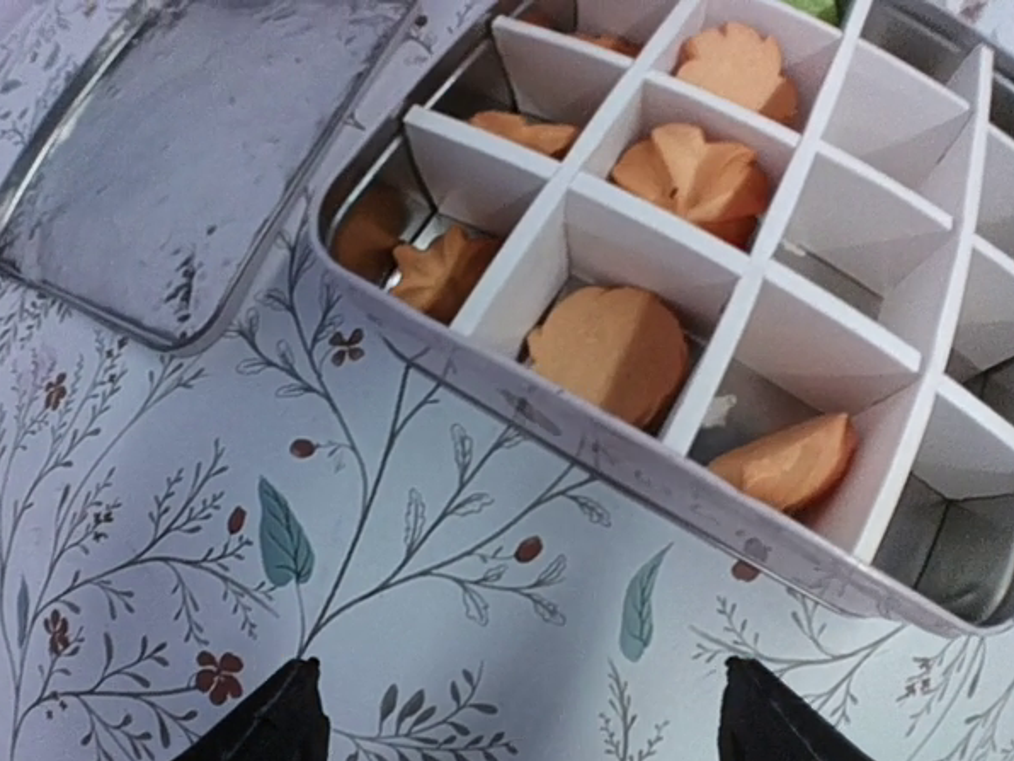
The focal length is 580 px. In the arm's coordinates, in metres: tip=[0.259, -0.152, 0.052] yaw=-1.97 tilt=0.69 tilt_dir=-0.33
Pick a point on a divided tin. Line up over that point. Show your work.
Divided tin: at (894, 297)
Where the gripper would land: (534, 644)
Gap right in the picture: about 0.108 m
Gap up in the picture: about 0.091 m
Picture right, in the arm's axes = (cos(yaw), sin(yaw)) = (cos(-1.97), sin(-1.97)) = (-0.389, -0.921)
Picture up, in the arm's axes = (-sin(yaw), cos(yaw)) = (0.921, -0.389)
Move = gap right * picture right + gap up * picture up = 0.108 * (-0.389, -0.921) + 0.091 * (0.921, -0.389) = (0.042, -0.135) m
Goal = tip + move = (0.259, -0.152) + (0.042, -0.135) = (0.301, -0.287) m
Distance to move = sqrt(0.042^2 + (-0.135)^2) = 0.141 m
Lined up before the move (within 0.02 m)? 0.141 >= 0.02, so no
